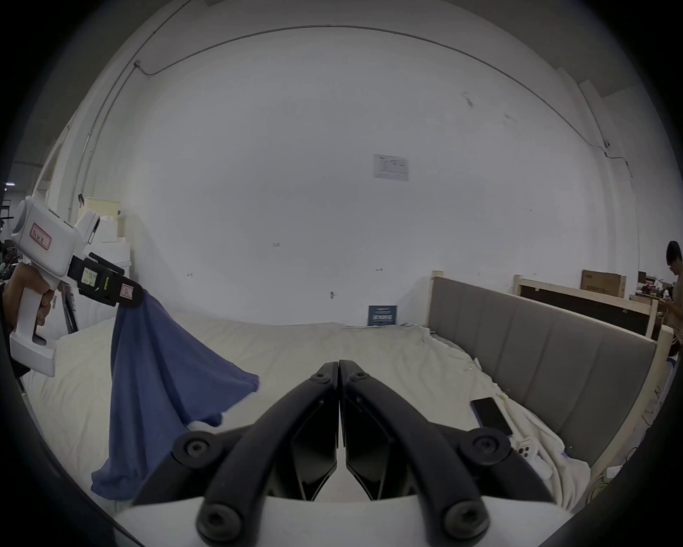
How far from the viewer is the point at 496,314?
0.56m

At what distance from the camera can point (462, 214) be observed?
118.7 centimetres

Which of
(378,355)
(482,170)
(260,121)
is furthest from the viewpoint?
(482,170)

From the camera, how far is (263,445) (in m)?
0.04

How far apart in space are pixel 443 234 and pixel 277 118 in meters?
1.35

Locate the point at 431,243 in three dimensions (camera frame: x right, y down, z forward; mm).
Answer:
(570, -192, 1199)

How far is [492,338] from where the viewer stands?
1.821ft

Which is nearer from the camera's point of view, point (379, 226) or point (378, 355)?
point (378, 355)

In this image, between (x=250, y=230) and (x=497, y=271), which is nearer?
(x=250, y=230)

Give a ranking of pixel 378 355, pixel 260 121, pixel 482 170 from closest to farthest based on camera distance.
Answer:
1. pixel 378 355
2. pixel 260 121
3. pixel 482 170

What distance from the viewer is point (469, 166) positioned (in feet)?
3.78

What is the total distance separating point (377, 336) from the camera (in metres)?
1.00

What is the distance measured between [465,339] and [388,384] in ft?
1.30

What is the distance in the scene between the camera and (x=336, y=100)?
107.1 centimetres

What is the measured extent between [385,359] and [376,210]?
83.1cm

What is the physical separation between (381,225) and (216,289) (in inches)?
44.07

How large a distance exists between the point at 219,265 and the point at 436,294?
1.32 metres

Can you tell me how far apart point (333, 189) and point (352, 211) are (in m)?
0.18

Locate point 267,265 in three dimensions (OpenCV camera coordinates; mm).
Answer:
(-444, -49, 1171)

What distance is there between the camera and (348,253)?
1185 mm

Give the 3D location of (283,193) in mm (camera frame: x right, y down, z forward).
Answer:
(-348, -476, 1133)

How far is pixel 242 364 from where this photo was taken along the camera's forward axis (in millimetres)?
656

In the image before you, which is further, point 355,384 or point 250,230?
point 250,230
